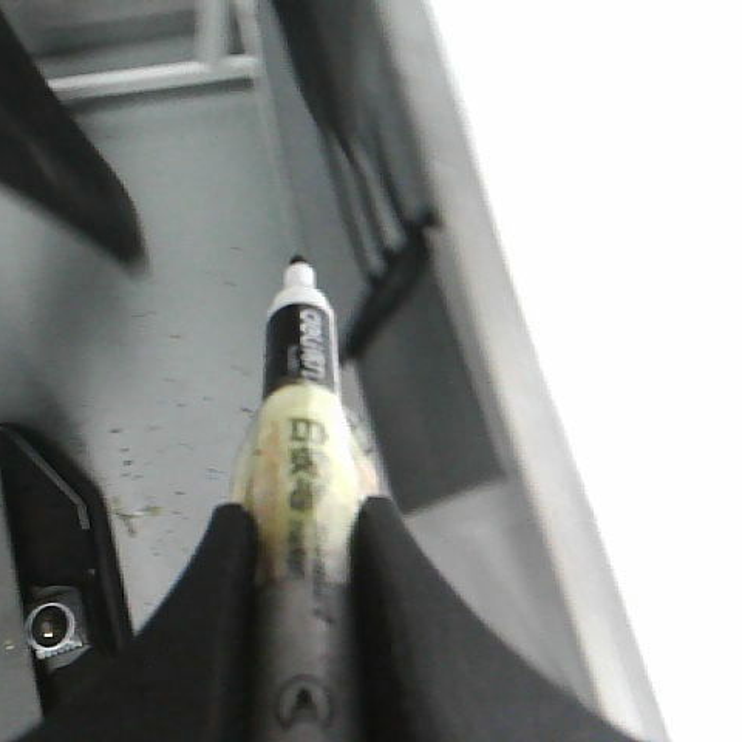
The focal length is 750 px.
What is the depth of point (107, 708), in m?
0.067
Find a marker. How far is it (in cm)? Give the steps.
Pixel: (303, 478)
Opposite edges: (234, 499), (362, 499)
Size in the image = 362 - 234 = 128 px
Actual size: about 2.0 cm
Depth = focal length * actual size / size in the image = 750 * 2.0 / 128 = 11.7 cm
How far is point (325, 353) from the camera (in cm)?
14.6
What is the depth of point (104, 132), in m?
1.204
